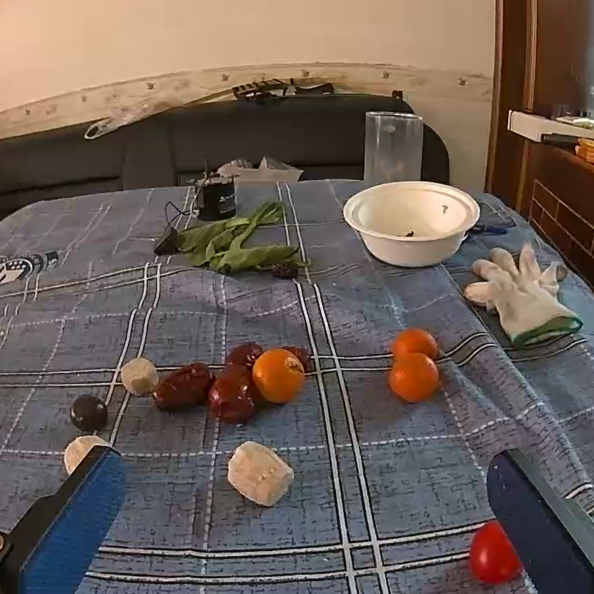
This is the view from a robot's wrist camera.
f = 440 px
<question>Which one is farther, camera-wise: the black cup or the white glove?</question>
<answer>the black cup</answer>
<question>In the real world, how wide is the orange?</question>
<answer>1.4 inches</answer>
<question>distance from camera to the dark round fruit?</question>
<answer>10.3 inches</answer>
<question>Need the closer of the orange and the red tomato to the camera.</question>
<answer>the red tomato</answer>
